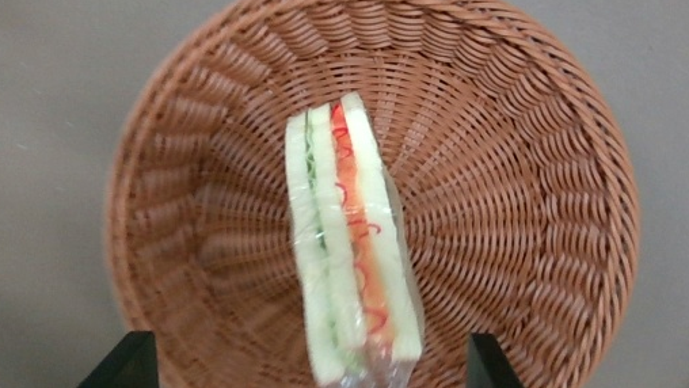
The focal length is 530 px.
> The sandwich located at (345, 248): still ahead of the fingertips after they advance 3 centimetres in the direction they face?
Yep
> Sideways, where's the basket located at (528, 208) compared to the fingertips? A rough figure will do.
12 centimetres to the right
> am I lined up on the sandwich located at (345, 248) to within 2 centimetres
Yep
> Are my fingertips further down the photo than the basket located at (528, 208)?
Yep
